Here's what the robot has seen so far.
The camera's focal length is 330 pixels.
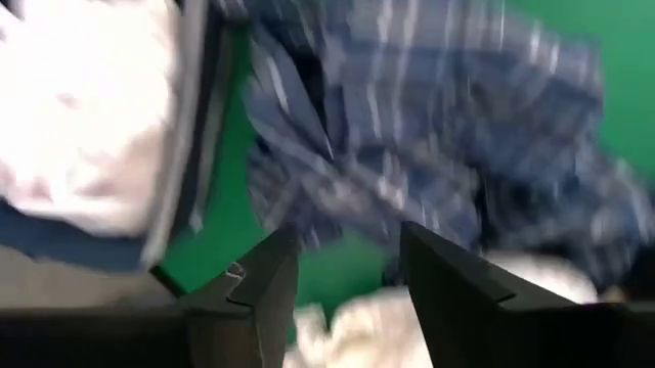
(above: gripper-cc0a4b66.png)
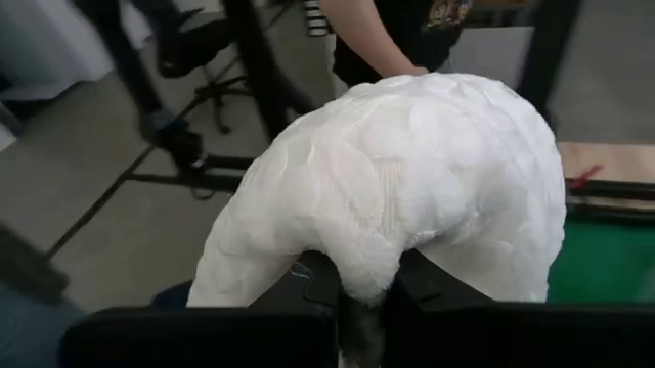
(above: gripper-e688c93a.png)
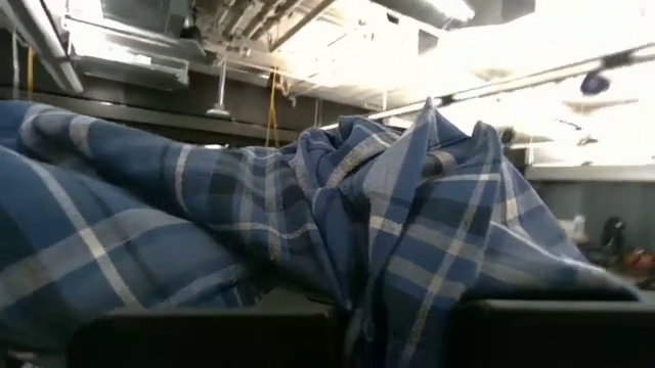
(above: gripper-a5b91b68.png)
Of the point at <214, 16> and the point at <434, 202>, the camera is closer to the point at <434, 202>.
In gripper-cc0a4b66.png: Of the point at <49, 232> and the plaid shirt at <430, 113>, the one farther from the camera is the point at <49, 232>.
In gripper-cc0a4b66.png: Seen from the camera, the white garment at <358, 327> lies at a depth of 33.3 cm.
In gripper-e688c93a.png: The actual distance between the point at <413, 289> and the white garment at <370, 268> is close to 1.1 cm.
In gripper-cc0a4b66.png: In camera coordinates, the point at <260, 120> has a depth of 29.1 cm.
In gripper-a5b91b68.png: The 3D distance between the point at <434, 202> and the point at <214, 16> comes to 267.3 cm.
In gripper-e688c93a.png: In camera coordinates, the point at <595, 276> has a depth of 44.5 cm.
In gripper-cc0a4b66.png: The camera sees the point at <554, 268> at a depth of 28.0 cm.
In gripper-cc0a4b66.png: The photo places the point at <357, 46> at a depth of 26.1 cm.
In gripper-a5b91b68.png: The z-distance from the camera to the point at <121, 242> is 9.0 cm.
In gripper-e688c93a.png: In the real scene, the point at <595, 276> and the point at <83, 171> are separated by 293.5 cm, point to point.
